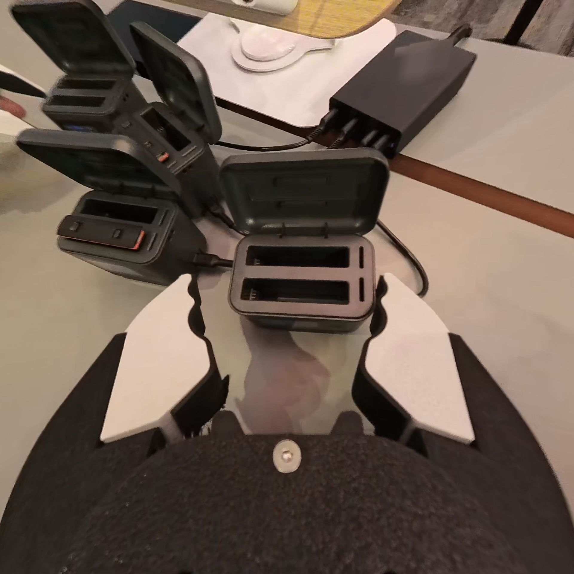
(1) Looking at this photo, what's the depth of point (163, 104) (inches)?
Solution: 7.3 in.
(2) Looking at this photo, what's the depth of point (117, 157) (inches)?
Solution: 4.7 in.
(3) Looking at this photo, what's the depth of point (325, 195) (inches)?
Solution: 4.5 in.
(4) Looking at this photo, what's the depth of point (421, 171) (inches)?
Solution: 7.7 in.
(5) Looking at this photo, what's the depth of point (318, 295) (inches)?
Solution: 5.4 in.
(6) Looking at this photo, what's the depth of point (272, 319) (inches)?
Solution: 5.0 in.
